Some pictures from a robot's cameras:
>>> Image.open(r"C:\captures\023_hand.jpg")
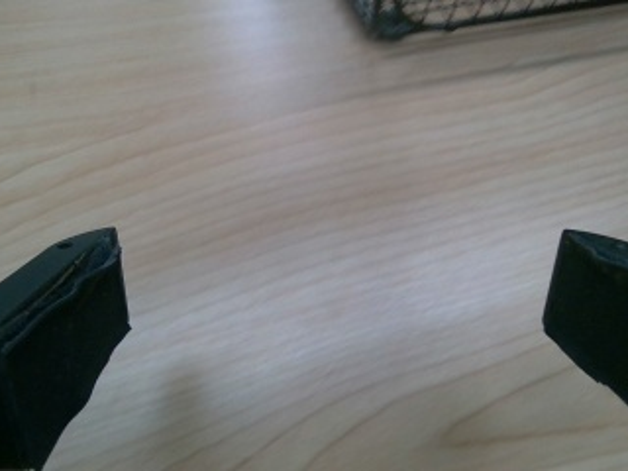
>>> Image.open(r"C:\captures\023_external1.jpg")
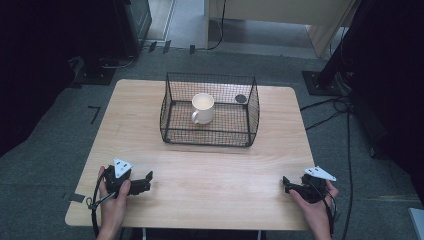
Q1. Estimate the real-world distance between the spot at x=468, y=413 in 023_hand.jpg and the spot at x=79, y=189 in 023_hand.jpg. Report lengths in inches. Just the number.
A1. 5.7

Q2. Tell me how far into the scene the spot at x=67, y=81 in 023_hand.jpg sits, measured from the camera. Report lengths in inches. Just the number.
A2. 7.0

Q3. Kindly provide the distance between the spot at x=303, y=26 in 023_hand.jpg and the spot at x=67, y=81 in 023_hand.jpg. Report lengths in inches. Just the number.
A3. 4.3

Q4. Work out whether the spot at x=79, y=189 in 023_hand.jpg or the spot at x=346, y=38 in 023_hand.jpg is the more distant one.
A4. spot at x=346, y=38 in 023_hand.jpg

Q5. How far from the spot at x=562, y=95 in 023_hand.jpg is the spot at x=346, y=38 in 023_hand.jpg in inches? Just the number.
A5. 3.8

